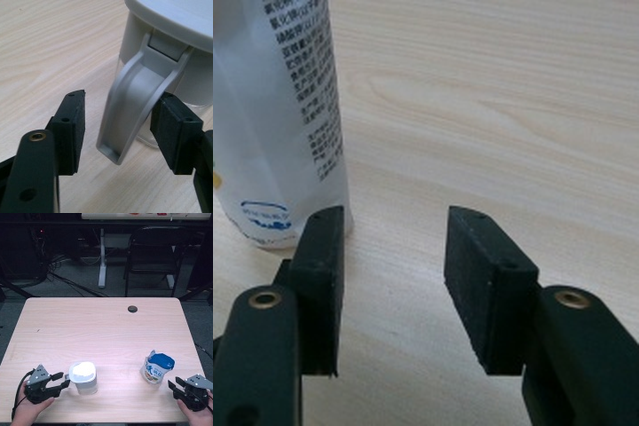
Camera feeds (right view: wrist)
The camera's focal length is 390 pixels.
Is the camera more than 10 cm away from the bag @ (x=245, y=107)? Nope.
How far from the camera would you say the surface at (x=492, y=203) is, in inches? 7.4
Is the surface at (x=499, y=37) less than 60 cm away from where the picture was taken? Yep.
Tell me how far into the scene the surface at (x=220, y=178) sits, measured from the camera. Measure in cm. 10.6
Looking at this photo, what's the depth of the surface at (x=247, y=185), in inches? 4.2
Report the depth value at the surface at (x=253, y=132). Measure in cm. 9.0
